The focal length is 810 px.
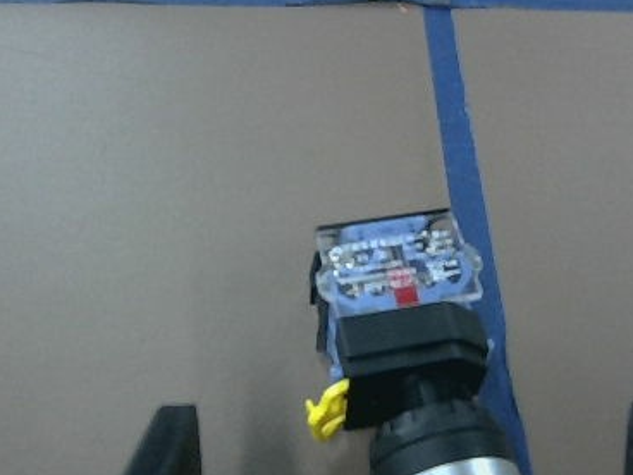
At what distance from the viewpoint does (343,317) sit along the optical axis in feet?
0.552

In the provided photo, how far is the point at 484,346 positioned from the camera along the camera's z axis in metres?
0.170

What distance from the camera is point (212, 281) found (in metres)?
0.206

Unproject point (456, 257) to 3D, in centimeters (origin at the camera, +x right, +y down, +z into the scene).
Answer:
(3.1, 0.4, 17.9)

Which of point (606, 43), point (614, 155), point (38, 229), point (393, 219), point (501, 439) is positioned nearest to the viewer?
point (501, 439)

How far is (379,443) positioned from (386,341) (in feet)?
0.067

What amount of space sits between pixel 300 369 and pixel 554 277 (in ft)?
0.236

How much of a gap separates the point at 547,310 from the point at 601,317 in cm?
1.4

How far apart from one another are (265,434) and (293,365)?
18 mm

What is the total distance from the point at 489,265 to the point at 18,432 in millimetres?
121

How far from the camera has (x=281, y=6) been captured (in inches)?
10.40

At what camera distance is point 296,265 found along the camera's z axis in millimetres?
209

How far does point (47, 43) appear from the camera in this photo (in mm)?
250

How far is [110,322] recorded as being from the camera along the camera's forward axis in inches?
7.82

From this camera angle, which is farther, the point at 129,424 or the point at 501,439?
the point at 129,424

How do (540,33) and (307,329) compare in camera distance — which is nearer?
(307,329)

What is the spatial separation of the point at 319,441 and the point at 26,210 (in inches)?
3.91

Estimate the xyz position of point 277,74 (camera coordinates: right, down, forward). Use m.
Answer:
(-0.012, -0.050, 0.247)

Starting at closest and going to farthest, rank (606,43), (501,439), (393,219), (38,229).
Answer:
(501,439) < (393,219) < (38,229) < (606,43)

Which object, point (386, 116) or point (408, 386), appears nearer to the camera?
point (408, 386)

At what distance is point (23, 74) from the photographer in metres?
0.243

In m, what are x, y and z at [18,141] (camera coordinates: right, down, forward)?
(-0.083, -0.027, 0.229)

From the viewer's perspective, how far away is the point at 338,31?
25.9 cm
